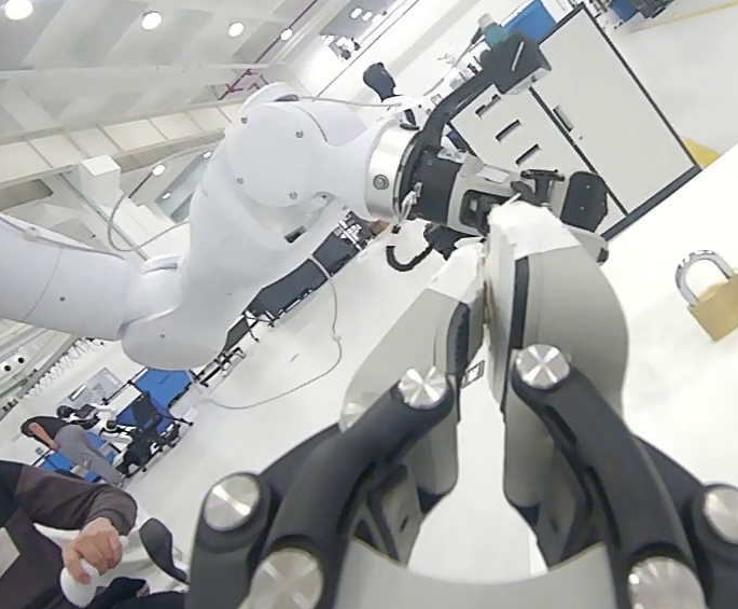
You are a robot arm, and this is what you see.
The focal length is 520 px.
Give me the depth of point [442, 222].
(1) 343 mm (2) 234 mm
(1)
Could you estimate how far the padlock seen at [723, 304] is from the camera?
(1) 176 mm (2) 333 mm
(2)
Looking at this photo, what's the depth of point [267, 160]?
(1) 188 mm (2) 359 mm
(2)
